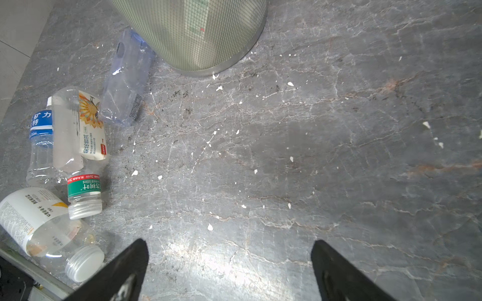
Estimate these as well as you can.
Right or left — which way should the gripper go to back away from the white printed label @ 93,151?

Right

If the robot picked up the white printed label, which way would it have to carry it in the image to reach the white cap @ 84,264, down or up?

Down

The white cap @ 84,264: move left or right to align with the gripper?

Right

